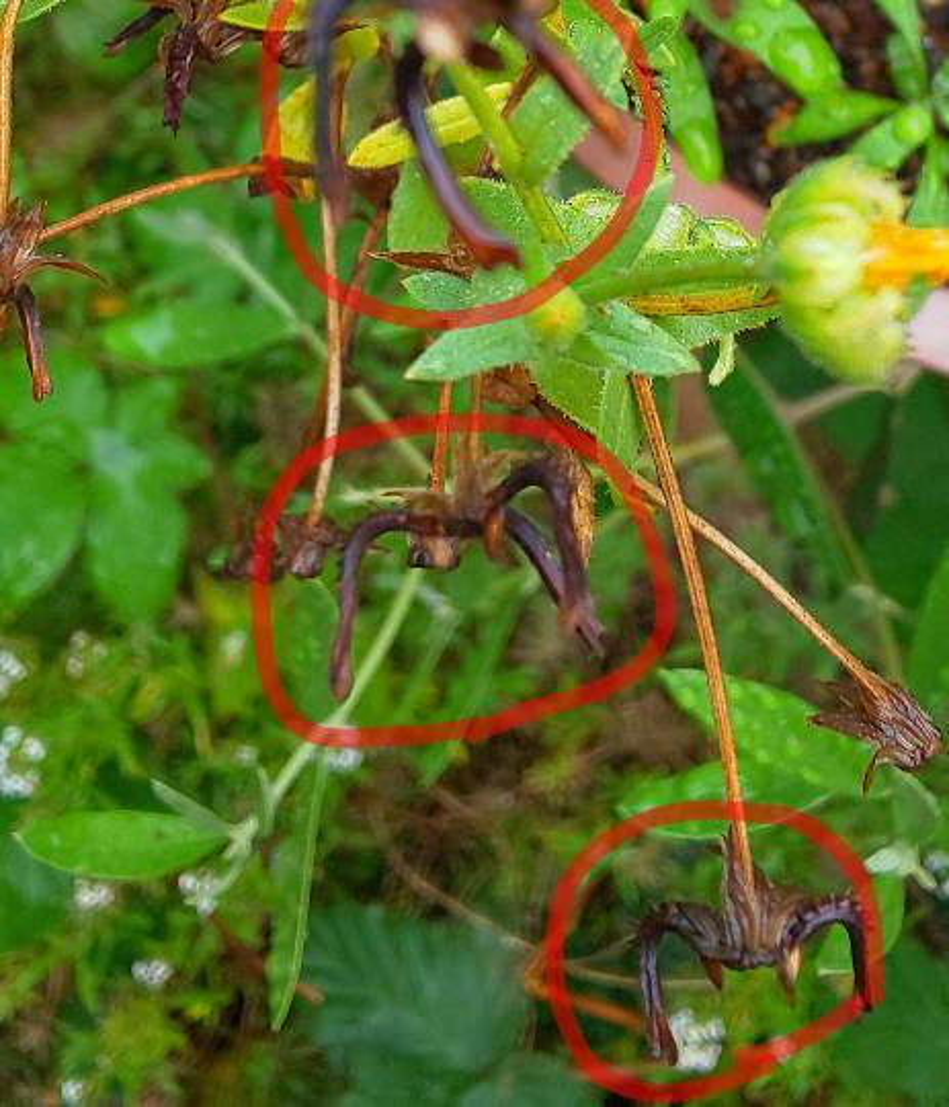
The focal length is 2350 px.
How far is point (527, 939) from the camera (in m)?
0.279
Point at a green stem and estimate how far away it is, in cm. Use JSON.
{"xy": [357, 685], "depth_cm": 23.8}
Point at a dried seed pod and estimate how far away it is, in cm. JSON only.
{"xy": [745, 937], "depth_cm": 17.6}
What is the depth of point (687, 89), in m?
0.239
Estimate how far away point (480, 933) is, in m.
0.272
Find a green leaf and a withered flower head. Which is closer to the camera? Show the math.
Green leaf: at (294, 894), depth ~ 22.6 cm
Withered flower head: at (492, 529), depth ~ 16.3 cm
Comparison: 16.3 < 22.6
Closer: withered flower head
